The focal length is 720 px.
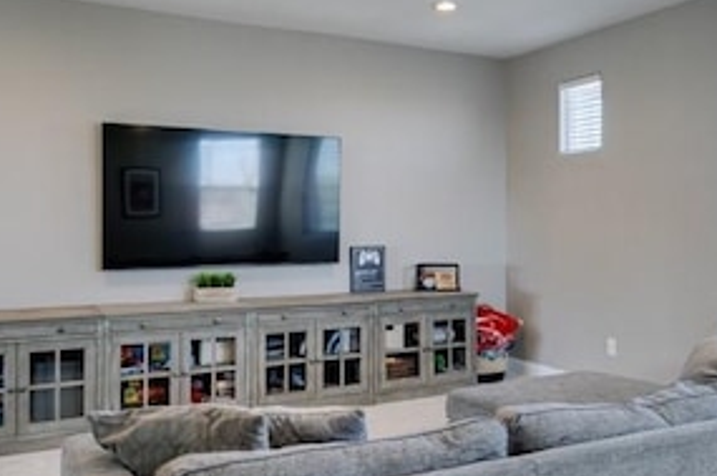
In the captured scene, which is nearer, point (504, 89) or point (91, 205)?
point (91, 205)

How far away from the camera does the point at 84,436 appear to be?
2192 millimetres

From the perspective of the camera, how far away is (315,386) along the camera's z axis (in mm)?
5032

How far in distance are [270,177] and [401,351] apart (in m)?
1.61

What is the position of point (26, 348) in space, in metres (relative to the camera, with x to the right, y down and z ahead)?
(-1.85, 0.61, 4.20)

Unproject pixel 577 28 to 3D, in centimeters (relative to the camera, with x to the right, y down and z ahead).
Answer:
(167, -159, 532)

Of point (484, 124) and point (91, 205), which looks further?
point (484, 124)

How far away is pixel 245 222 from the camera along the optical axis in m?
5.26

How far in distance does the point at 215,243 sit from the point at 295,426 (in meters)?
3.43

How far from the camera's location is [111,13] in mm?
4902

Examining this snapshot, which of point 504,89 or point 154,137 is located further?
point 504,89

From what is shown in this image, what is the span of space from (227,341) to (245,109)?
1692mm

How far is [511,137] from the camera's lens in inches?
247

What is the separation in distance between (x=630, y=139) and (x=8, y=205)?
420 cm

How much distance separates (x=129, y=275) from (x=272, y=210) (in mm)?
1082

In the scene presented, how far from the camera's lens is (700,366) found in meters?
2.67

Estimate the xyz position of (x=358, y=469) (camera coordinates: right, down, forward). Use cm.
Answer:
(0, 55, 175)

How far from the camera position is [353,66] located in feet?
18.7

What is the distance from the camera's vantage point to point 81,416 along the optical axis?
14.4ft

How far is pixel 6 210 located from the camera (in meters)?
4.67

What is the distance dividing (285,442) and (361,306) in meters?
3.33
